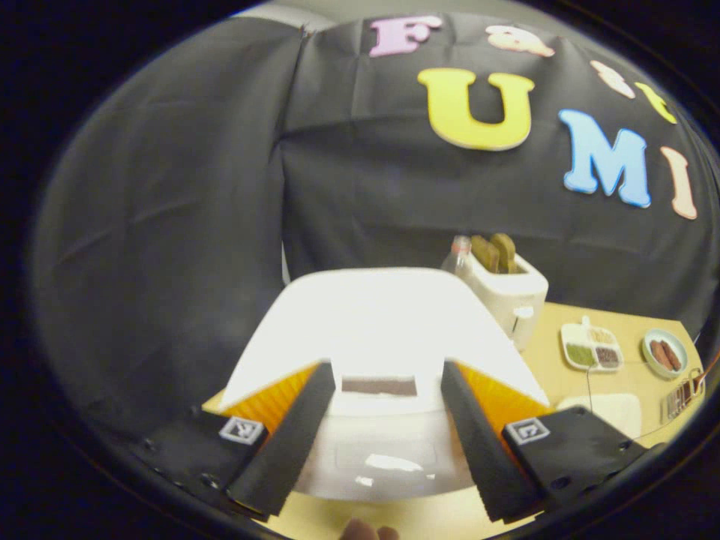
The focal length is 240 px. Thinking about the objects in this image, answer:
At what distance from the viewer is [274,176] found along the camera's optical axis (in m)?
0.807

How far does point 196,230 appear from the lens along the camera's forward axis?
1.979 feet

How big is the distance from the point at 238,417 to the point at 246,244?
0.785 m

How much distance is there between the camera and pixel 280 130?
0.764 m

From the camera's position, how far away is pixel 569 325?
41.4 centimetres

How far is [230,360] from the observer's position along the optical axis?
28.89 inches

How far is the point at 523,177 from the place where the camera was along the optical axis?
526 millimetres

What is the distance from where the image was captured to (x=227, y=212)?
0.685 metres

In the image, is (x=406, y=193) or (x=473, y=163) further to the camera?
(x=406, y=193)

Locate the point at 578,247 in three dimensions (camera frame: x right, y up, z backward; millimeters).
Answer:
(668, 84, -507)

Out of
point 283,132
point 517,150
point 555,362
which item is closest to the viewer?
point 555,362

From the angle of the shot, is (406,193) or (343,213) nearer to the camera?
(406,193)

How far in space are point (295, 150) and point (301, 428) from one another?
951 mm

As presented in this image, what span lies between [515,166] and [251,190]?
0.855m

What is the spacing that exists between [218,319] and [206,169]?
0.557m

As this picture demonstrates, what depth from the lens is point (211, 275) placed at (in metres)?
0.671

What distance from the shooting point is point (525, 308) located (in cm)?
33.9

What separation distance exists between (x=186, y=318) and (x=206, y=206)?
39.6 cm

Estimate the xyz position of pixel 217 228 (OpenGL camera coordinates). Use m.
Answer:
(-0.464, 0.151, -0.665)

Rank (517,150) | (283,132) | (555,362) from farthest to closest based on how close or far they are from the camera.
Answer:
(283,132) → (517,150) → (555,362)

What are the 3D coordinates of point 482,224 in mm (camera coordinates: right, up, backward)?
(360, 156, -633)

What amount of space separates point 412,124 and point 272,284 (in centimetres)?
80.3

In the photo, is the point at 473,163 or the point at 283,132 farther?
the point at 283,132
